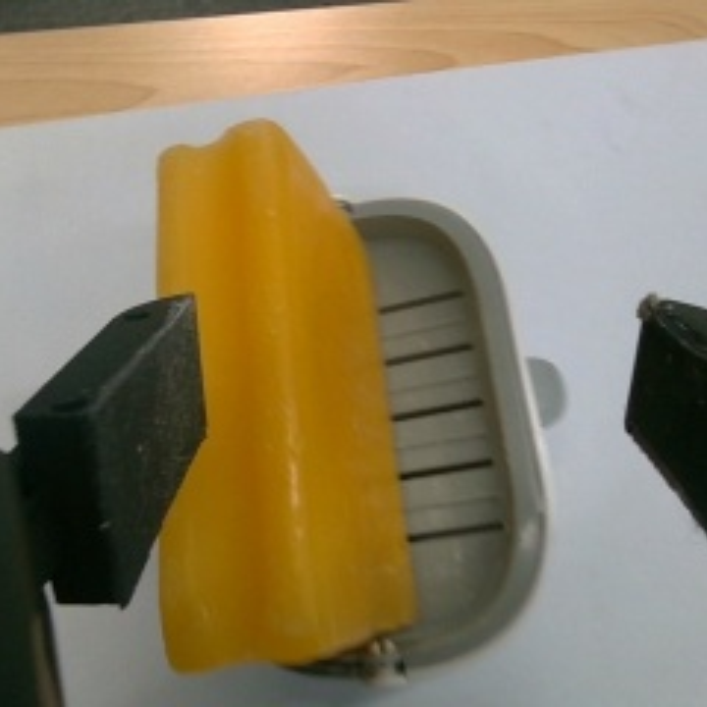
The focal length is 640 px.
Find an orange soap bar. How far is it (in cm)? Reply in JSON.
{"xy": [287, 584], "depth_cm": 11.7}
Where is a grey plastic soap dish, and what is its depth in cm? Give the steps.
Location: (458, 375)
Edges: (416, 671), (462, 219)
Span in the image = √((462 − 416)² + (671 − 219)²) = 454 px
True span ≈ 12.4 cm
Distance from the camera = focal length × true span ÷ span in the image = 640 × 12.4 ÷ 454 = 17.5 cm
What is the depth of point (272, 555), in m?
0.12
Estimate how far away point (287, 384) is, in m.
0.13
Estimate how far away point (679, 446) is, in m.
0.09
